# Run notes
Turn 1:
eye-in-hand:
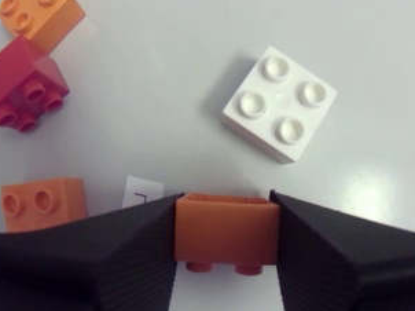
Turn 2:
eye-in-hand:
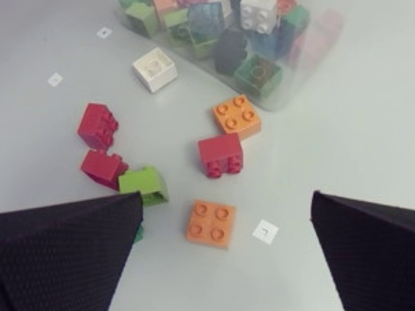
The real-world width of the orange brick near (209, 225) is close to 3.2 centimetres.
